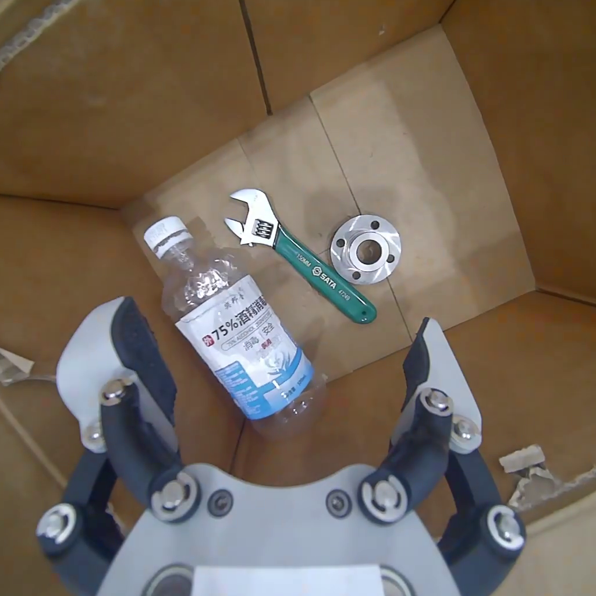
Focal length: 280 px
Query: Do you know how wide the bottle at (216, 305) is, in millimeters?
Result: 61mm.
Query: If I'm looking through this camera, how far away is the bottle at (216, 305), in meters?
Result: 0.190m.
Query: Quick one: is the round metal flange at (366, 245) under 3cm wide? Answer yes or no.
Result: No.
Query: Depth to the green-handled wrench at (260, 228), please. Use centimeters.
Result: 22.3cm.
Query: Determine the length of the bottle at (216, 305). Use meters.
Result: 0.189m.
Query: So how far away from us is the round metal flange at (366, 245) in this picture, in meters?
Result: 0.224m.
